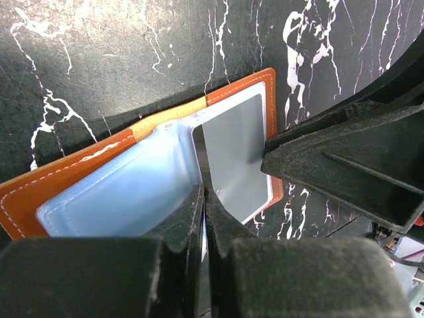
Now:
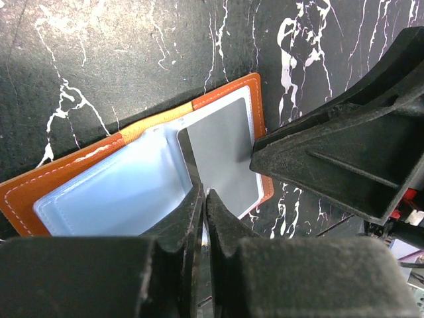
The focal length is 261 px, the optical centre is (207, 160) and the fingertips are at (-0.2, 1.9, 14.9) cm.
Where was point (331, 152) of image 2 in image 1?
[350, 153]
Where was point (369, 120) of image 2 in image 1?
[393, 121]
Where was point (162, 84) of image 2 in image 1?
[158, 90]
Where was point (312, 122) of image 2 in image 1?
[328, 122]
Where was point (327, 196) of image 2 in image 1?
[344, 201]
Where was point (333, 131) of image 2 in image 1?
[353, 132]
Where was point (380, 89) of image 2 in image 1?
[405, 85]
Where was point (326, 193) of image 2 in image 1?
[342, 198]
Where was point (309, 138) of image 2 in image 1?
[326, 138]
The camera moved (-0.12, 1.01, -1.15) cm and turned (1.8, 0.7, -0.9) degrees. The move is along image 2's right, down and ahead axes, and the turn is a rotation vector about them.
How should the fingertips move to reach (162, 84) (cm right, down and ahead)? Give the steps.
Same point in image 1: (158, 90)
Lens distortion: small
Without the rotation = (158, 90) rotated by (-1.8, -0.7, 0.9) degrees = (156, 98)
Parallax in y = 98 - 84 = 14 px
Pixels from centre = 98 - 160 = -62 px
Depth = (focal length · move down - pixels from centre · move ahead) / parallax = (261 · 1.01 - (-62) · (-1.15)) / 14 = (263.61 - 71.3) / 14 = 192.31 / 14 = 13.7 cm
Right of the camera = (x - centre x) · depth / focal length = (162 - 207) · 13.7 / 261 = -2.4 cm
Down from the camera = (y - centre y) · depth / focal length = (84 - 160) · 13.7 / 261 = -4.0 cm
Offset = (right, down, depth) - fingertips = (-2.4, -4.0, 13.7) - (-0.2, 1.9, 14.9) = (-2.2, -5.9, -1.2) cm
Between the fingers? no
